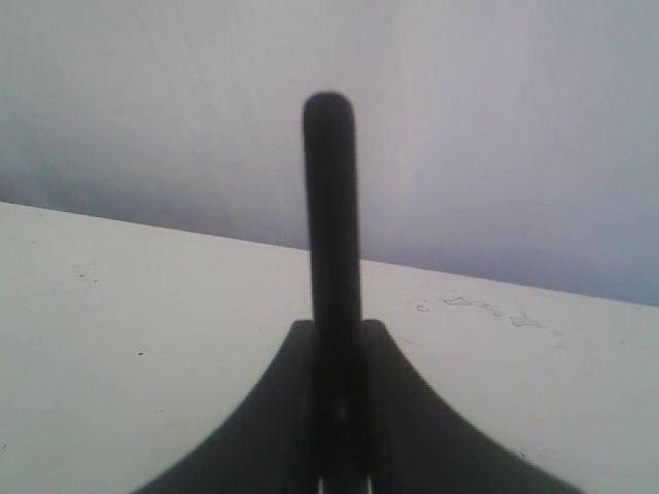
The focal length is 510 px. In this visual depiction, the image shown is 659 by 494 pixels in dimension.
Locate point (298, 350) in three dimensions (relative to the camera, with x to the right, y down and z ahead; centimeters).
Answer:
(-0.6, 2.5, 10.3)

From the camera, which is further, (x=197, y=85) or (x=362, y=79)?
(x=197, y=85)

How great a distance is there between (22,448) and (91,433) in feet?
0.167

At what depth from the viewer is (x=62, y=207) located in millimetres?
764

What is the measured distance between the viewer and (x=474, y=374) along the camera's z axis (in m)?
0.346

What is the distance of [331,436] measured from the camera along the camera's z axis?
99 mm

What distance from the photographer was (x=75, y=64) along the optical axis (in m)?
0.539

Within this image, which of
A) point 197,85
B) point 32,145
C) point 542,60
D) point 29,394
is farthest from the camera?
point 32,145

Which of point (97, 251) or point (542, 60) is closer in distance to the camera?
point (542, 60)

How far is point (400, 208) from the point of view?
0.489m

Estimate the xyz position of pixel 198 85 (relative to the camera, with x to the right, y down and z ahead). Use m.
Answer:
(-0.125, -0.134, 0.489)

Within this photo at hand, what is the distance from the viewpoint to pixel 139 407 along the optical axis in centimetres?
37.2

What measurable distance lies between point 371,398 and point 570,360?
0.301m

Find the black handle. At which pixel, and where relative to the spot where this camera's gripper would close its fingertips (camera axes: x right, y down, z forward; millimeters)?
[332, 225], offset (-1, -34, -28)

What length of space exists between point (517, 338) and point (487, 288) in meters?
0.049

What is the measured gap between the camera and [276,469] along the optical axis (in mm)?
66

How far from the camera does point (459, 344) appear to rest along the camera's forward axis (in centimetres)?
36.4

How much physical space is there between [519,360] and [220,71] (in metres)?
0.346
